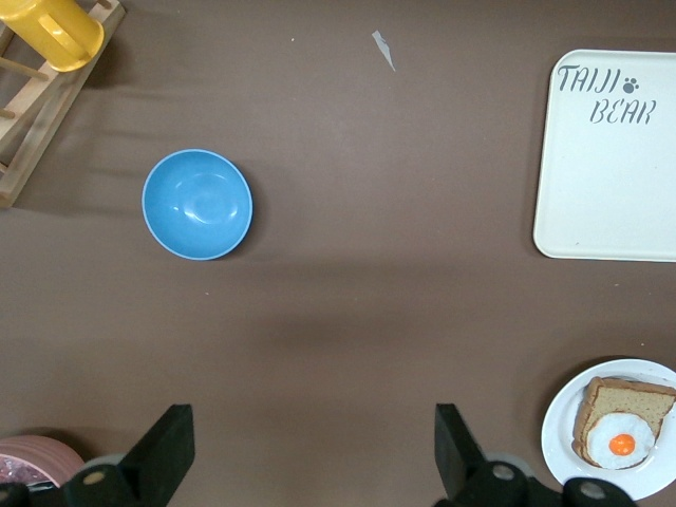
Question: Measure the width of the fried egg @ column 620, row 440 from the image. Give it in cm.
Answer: 9.1 cm

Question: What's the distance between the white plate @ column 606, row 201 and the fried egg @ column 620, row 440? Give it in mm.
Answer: 331 mm

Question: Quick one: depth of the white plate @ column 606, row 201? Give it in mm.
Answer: 535 mm

